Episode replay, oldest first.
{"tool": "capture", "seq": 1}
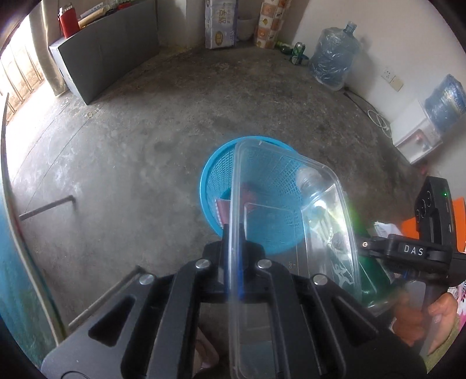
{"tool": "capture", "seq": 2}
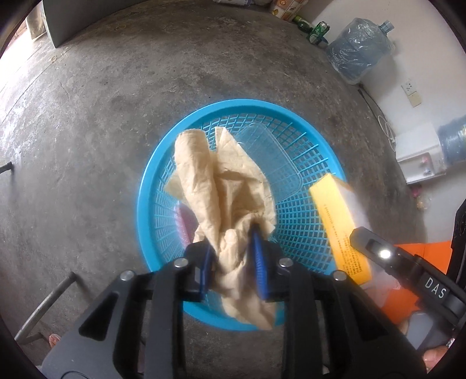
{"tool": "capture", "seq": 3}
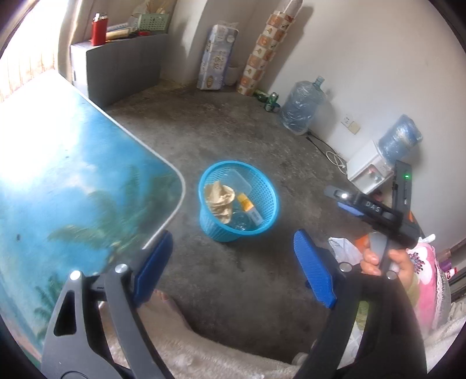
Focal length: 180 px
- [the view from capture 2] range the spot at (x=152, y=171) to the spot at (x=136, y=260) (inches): 10.2
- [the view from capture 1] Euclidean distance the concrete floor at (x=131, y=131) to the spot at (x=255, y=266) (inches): 28.8
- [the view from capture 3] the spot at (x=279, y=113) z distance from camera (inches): 54.5
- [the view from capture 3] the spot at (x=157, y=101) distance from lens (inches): 38.3
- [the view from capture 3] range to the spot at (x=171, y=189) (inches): 6.8
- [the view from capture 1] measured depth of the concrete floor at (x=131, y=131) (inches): 24.2
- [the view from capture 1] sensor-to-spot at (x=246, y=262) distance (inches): 3.3
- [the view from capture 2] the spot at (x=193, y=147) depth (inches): 3.9
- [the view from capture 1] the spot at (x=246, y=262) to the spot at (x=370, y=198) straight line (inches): 33.0
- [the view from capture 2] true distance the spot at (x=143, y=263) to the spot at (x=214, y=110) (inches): 12.2
